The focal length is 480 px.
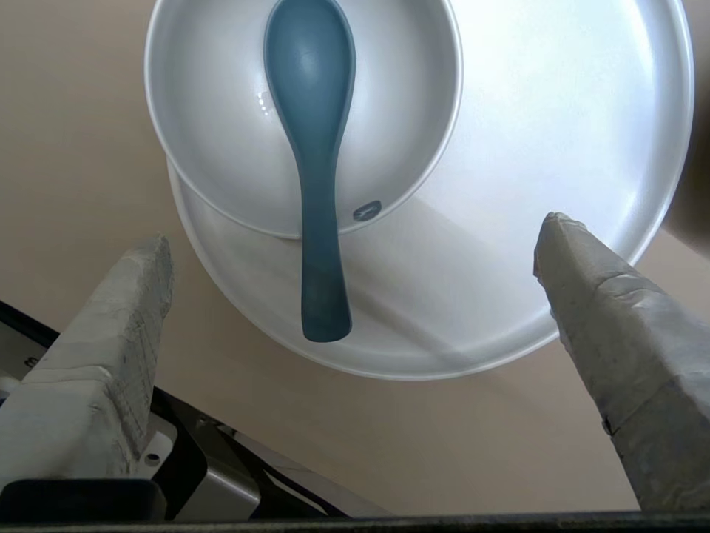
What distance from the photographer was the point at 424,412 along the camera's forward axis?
0.294m

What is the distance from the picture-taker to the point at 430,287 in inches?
10.24

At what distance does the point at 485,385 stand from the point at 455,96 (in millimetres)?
177

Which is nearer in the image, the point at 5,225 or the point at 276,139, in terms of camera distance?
the point at 276,139

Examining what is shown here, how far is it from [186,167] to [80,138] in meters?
0.090

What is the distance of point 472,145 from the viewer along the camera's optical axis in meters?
0.237

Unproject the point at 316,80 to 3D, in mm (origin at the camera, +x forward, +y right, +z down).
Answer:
(202, -16, -79)

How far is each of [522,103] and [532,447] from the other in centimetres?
20.4

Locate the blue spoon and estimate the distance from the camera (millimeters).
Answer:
(311,149), 207 millimeters

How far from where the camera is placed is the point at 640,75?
0.223 metres

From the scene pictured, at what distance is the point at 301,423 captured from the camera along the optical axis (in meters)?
0.298

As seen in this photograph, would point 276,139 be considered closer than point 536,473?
Yes

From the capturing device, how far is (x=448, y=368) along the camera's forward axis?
269 mm

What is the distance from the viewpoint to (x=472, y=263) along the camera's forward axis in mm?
255

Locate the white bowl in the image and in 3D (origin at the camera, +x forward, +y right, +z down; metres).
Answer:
(200, 149), at (0.206, -0.068, -0.052)

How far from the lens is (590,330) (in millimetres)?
99

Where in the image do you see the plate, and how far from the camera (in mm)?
[547,111], 231 mm

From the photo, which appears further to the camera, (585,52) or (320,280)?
(585,52)

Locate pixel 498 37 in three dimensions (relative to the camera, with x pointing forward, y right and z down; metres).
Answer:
(0.221, 0.065, -0.104)

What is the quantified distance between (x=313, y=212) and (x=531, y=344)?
0.142 m
